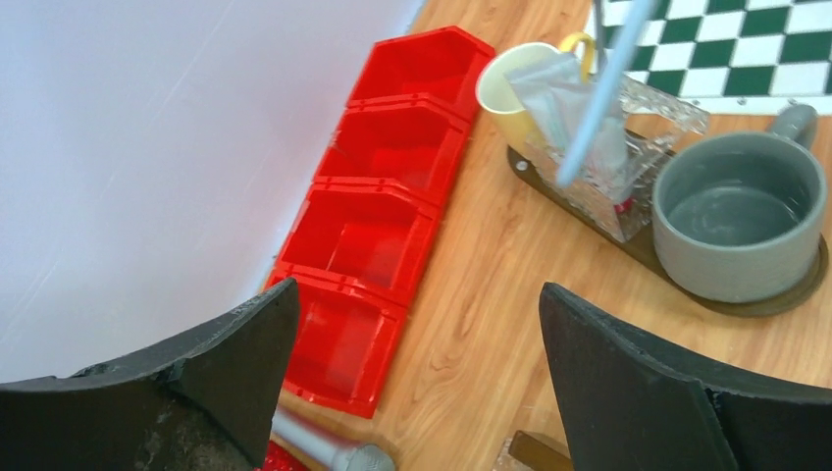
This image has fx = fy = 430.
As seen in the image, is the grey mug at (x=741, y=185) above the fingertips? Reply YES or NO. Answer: YES
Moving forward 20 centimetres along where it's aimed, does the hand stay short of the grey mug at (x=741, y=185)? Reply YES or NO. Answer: NO
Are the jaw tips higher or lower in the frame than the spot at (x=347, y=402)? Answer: higher
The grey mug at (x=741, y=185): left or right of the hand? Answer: right
